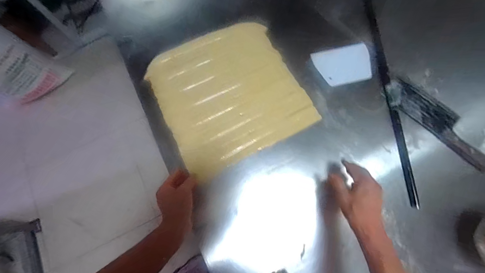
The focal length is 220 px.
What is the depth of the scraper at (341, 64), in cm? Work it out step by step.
Edge pixels: (314, 66), (370, 55)
Physical span ≈ 15.2 cm
Span in the image = √((370 − 314)² + (66 − 55)²) = 57 px
Distance = focal length × physical span / span in the image = 220 × 15.2 / 57 = 58.7 cm
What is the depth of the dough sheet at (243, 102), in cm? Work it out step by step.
Edge pixels: (167, 125), (285, 63)
Physical span ≈ 34.2 cm
Span in the image = √((285 − 167)² + (125 − 63)²) = 133 px
Distance = focal length × physical span / span in the image = 220 × 34.2 / 133 = 56.6 cm
